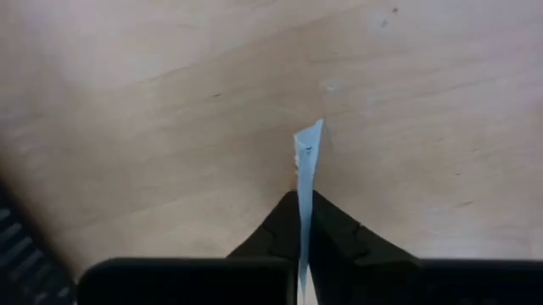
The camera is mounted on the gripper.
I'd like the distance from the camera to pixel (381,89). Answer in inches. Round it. Its depth is about 4 inches.
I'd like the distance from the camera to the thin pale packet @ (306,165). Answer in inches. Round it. Its depth is about 4 inches.
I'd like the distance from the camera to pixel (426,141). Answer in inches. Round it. Its depth is about 4 inches.
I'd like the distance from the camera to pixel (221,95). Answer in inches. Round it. Its depth is about 4 inches.
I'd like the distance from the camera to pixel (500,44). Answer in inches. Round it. Its depth is about 3 inches.
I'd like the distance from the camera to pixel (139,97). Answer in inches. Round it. Its depth is about 4 inches.
